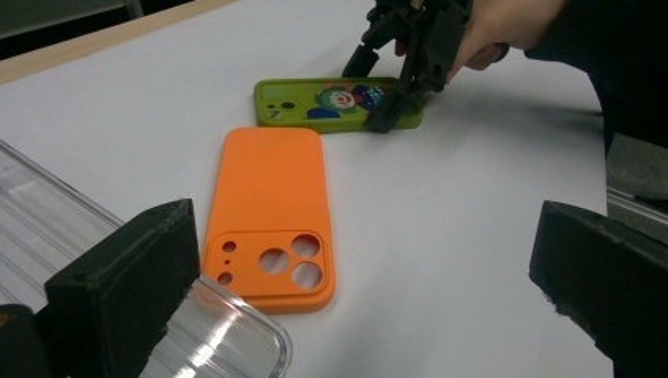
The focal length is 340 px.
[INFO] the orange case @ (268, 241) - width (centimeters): 7.3
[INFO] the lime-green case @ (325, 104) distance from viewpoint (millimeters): 313
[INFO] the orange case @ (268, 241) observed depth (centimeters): 20.2
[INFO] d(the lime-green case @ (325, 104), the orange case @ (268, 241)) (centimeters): 15.8
